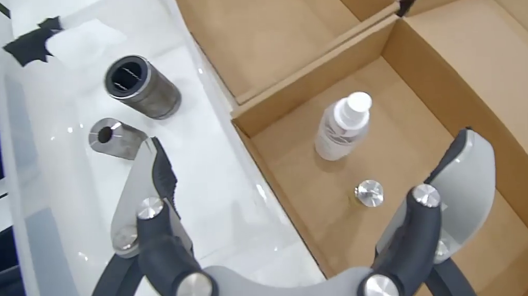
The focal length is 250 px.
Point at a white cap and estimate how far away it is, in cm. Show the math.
Position in the image: (357, 106)
Opposite edges: (344, 103), (367, 114)
Span in pixels = √((367 − 344)² + (114 − 103)²) = 25 px
Actual span ≈ 1.7 cm
Distance = focal length × actual span ÷ span in pixels = 250 × 1.7 ÷ 25 = 17.0 cm
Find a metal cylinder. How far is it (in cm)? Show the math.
Position in the image: (151, 86)
Opposite edges: (132, 108), (154, 67)
Span in pixels = √((154 − 132)² + (108 − 67)²) = 47 px
Actual span ≈ 5.1 cm
Distance = focal length × actual span ÷ span in pixels = 250 × 5.1 ÷ 47 = 27.1 cm
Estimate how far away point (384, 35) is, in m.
0.279
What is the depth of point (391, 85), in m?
0.311
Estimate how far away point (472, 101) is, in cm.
24.3
